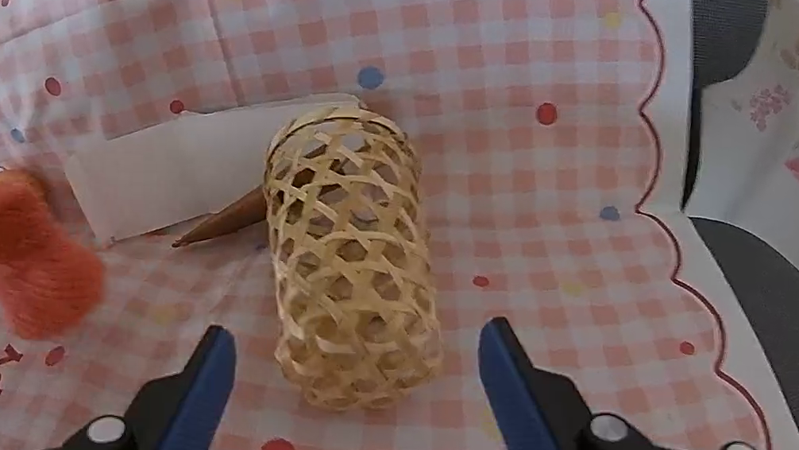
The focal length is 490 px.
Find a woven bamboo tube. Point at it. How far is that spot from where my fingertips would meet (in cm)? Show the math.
Where the fingertips would meet: at (357, 349), depth ≈ 12.9 cm
Woven bamboo tube: at (340, 182), depth ≈ 21.6 cm
Ahead = object depth - fingertip depth = 21.6 - 12.9 = 8.7 cm
Right of the fingertips ≈ -0.7 cm
Down from the fingertips ≈ -5.1 cm
Total distance = sqrt(ahead^2 + right^2 + down^2) = sqrt(8.7^2 + (-0.7)^2 + (-5.1)^2) = 10.1 cm
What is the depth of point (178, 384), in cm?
8.9
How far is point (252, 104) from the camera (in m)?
0.304
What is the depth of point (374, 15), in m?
0.269
